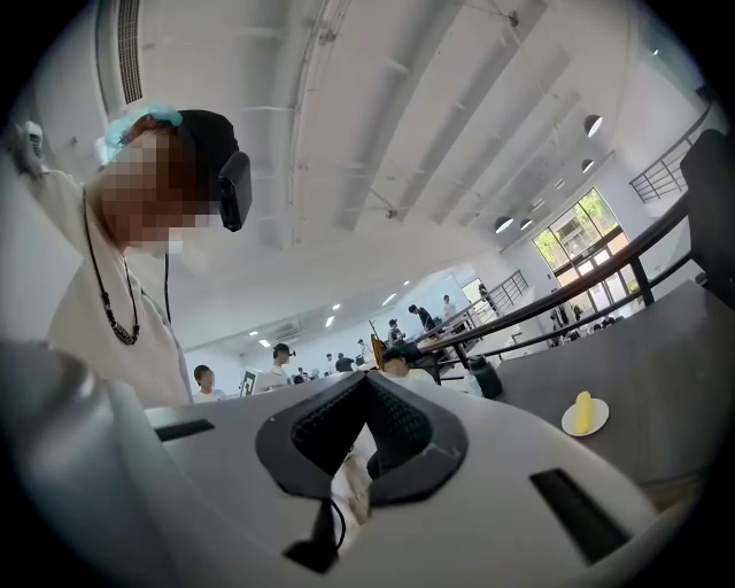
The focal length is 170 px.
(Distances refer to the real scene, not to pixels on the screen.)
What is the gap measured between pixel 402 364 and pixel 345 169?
8.664 ft

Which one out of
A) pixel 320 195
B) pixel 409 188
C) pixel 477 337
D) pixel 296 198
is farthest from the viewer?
pixel 409 188

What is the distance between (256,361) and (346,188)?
6086mm

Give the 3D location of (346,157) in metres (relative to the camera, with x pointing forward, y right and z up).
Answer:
(2.097, -0.303, 1.879)

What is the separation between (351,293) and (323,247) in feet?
3.326

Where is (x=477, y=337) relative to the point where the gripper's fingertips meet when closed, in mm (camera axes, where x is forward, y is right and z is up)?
(1083, 843, -295)

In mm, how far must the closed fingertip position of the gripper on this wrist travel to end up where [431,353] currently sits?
1547

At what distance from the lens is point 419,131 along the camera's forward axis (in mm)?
2107

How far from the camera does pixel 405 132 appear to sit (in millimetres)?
2062

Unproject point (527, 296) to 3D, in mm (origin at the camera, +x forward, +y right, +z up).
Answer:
(4423, 5082, -168)

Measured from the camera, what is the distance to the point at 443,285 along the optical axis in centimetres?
549.0

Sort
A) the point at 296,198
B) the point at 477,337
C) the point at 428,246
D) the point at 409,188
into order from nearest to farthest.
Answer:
1. the point at 477,337
2. the point at 296,198
3. the point at 409,188
4. the point at 428,246

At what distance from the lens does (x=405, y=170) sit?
279.6 centimetres

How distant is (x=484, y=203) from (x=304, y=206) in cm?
489.8

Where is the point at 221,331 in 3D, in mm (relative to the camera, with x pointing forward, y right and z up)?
(2115, -2175, -590)

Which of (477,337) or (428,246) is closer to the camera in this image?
(477,337)

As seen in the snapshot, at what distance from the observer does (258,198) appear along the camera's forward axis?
187.6cm

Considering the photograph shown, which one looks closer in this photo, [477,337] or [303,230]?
[477,337]

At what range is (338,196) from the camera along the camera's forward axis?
8.654ft

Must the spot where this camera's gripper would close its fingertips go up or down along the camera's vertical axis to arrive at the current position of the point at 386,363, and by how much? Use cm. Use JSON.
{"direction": "down", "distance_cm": 57.4}

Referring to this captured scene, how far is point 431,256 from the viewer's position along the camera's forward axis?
3.930 m

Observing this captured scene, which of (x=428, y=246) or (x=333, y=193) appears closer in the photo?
(x=333, y=193)

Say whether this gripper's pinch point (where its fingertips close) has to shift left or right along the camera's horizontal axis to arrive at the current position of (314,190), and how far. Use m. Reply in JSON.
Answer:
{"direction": "left", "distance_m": 0.785}

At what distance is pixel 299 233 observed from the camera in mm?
2602

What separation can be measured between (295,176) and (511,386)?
2.617 metres

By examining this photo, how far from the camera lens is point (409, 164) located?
2697mm

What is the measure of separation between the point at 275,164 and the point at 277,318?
205.1 centimetres
